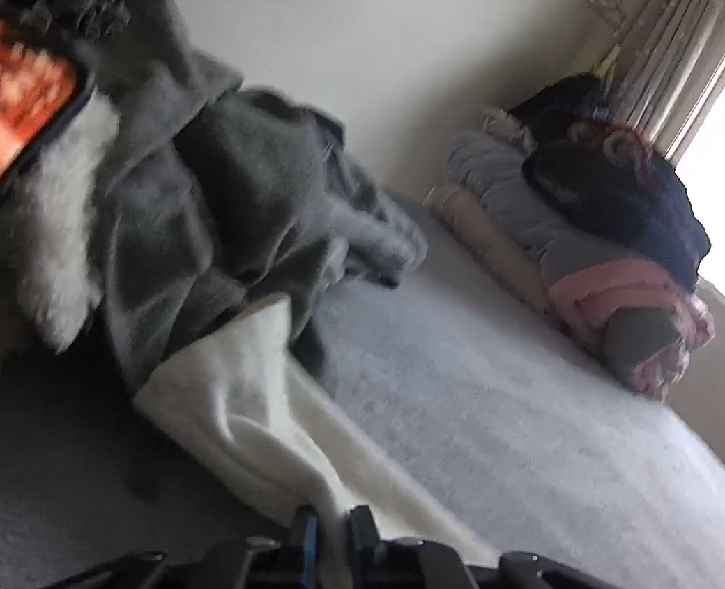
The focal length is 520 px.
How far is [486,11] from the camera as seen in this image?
191.5 cm

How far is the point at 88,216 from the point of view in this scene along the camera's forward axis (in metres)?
0.123

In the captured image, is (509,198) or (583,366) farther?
(509,198)

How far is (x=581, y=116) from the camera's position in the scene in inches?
52.31

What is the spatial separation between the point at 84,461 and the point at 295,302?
127mm

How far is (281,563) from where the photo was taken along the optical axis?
9.1cm

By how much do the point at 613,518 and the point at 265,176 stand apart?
35.5 centimetres

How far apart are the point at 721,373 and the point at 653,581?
219.2 centimetres

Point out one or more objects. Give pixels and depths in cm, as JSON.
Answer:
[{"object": "white sleeve", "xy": [267, 406], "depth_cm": 15.8}]

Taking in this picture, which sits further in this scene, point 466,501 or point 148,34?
point 466,501

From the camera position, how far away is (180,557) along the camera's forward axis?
135 millimetres

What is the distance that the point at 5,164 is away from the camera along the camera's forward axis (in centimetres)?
9.3

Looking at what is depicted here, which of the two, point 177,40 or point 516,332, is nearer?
point 177,40

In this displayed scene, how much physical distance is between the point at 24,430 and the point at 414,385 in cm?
25.8

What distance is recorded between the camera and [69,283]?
4.43 inches

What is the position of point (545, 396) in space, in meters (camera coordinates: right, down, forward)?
(0.200, 0.104, 0.534)

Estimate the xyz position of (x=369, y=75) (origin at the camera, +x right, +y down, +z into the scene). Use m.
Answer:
(0.035, -0.810, 1.800)

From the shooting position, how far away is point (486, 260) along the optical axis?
1193 mm
